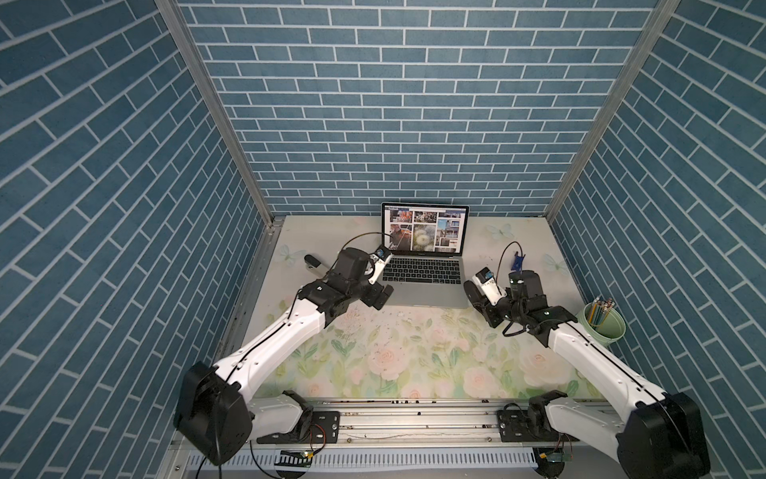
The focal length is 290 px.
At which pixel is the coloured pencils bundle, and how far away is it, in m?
(600, 308), 0.781 m
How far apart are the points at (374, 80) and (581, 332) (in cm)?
81.3
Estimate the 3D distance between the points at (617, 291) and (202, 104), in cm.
134.9
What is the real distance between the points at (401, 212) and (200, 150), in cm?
62.7
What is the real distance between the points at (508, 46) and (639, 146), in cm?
44.8
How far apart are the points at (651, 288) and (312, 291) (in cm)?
85.4
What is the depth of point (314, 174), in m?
1.109
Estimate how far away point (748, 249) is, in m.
0.559
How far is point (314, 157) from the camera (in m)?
1.049
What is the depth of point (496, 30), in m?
0.760
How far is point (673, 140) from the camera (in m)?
0.709
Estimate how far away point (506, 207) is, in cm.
123.5
